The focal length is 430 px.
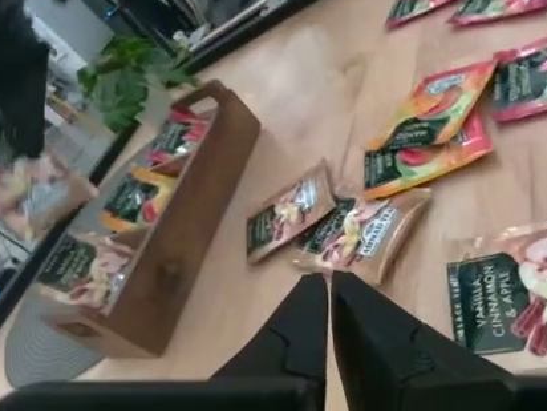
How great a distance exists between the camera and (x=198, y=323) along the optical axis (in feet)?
0.966

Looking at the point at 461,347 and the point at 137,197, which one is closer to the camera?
the point at 461,347

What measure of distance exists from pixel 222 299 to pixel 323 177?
109mm

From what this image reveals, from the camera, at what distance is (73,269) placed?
13.15 inches

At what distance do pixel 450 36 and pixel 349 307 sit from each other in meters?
0.300

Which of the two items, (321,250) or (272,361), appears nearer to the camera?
(272,361)

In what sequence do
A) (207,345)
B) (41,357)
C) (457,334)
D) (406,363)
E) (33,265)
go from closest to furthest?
(406,363) < (457,334) < (207,345) < (41,357) < (33,265)

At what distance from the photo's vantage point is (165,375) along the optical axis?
282 mm

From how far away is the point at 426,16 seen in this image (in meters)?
0.357

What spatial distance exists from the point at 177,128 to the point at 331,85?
0.151 meters

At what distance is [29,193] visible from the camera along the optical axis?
0.916 feet

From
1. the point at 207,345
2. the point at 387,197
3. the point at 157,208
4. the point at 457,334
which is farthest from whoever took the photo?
the point at 157,208

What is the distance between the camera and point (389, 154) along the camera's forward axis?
0.267 meters

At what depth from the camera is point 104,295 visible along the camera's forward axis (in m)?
0.332

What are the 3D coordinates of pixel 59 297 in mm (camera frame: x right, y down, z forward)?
(-159, 68, 321)

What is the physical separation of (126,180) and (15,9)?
0.514 ft

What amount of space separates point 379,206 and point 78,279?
0.767ft

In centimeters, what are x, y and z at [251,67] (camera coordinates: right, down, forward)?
(-2.9, -18.6, 58.1)

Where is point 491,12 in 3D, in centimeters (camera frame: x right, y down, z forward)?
(15.3, -13.4, 29.5)

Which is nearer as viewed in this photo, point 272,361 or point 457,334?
point 272,361

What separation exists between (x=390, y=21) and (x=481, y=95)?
0.550 ft

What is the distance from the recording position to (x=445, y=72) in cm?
28.3

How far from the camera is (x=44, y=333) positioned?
45.8 cm
